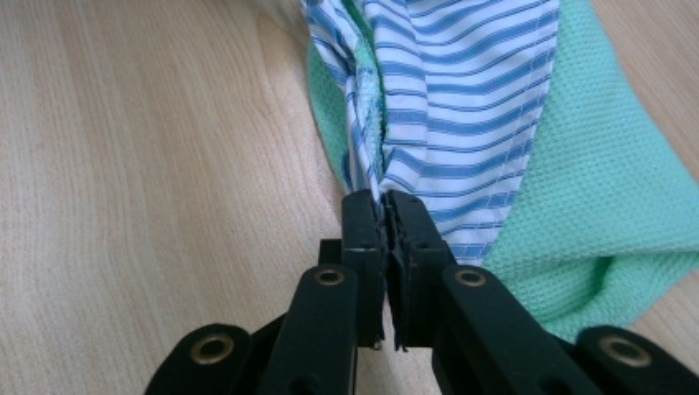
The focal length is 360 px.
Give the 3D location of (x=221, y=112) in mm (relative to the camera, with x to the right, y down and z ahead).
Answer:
(-49, -32, 137)

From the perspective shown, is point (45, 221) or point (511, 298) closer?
point (511, 298)

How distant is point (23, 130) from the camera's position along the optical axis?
0.414 ft

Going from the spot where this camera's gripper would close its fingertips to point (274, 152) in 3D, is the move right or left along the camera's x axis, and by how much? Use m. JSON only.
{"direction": "left", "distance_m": 0.037}

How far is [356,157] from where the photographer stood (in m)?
0.097

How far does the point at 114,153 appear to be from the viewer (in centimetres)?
12.7

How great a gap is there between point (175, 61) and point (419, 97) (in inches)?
3.89

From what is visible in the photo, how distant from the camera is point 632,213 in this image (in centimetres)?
12.5

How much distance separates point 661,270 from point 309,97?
149 millimetres

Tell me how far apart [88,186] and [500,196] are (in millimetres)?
138

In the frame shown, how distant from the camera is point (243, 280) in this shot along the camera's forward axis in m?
0.117

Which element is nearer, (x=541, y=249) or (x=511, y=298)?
(x=511, y=298)

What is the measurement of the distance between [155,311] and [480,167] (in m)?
0.115

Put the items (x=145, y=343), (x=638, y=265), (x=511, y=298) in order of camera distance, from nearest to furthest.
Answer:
(x=511, y=298)
(x=145, y=343)
(x=638, y=265)

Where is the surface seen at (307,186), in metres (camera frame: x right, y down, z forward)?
(-0.015, -0.004, 0.131)

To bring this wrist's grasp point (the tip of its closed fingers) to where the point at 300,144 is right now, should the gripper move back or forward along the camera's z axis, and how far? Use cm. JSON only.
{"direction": "forward", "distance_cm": 2.4}

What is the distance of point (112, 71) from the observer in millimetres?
138

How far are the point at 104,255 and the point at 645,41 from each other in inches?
9.87

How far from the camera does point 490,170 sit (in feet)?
0.391

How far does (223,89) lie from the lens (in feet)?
0.461

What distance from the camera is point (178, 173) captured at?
12.7cm

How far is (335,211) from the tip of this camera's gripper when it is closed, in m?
0.021

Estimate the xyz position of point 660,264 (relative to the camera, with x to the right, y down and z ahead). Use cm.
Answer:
(11.6, 2.5, 13.2)

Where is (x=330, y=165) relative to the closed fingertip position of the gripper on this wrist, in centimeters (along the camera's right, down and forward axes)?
(-1.6, -1.8, 2.2)

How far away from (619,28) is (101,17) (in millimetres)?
237

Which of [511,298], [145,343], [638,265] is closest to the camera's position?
[511,298]
